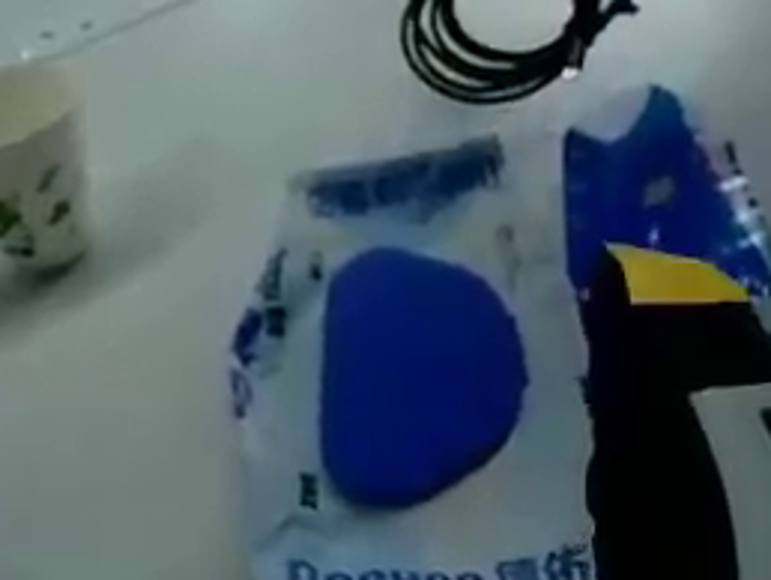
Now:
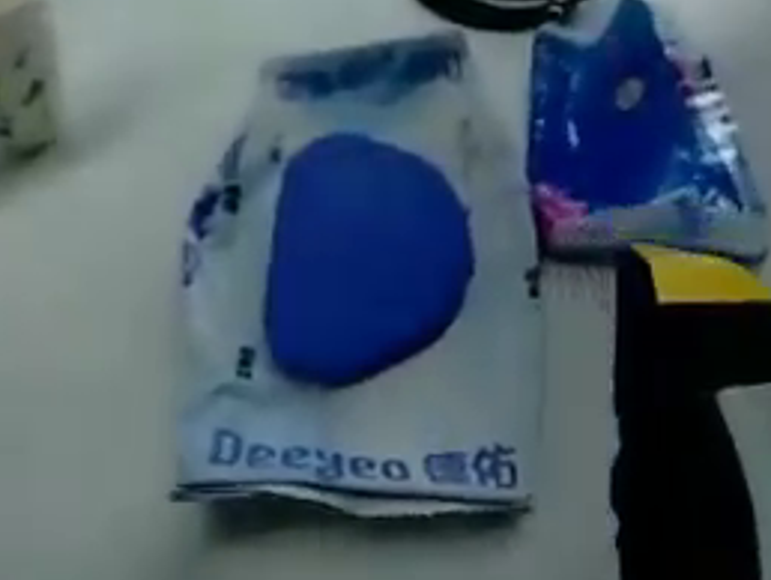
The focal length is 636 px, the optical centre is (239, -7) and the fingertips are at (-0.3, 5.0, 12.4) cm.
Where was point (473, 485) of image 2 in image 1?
out of view
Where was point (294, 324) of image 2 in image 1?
[353, 446]
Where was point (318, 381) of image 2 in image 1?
[384, 503]
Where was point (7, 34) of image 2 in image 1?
[31, 155]
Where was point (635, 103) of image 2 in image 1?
[667, 196]
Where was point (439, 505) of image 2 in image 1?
out of view
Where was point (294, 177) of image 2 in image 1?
[338, 295]
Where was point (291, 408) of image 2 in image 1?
[362, 534]
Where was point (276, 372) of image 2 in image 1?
[340, 498]
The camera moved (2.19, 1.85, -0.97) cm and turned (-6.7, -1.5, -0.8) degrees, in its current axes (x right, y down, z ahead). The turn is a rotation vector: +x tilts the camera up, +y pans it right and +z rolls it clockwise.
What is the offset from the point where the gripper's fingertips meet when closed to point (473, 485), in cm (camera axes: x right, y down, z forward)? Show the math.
Match in image 1: out of view, so can't triangulate
Estimated depth ≈ 12.9 cm
Right of the camera ≈ 6.5 cm
Down from the camera ≈ 13.8 cm
Offset = (right, down, depth) - fingertips = (6.5, 13.8, 12.9) - (-0.3, 5.0, 12.4) = (6.8, 8.8, 0.5) cm
Between the fingers? no
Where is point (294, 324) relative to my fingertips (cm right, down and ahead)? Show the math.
Match in image 1: (353, 446)
Lens distortion: too large to triangulate
Estimated depth ≈ 19.2 cm
Right of the camera ≈ 1.8 cm
Down from the camera ≈ 11.1 cm
Offset = (right, down, depth) - fingertips = (1.8, 11.1, 19.2) - (-0.3, 5.0, 12.4) = (2.1, 6.1, 6.8) cm
Between the fingers? no
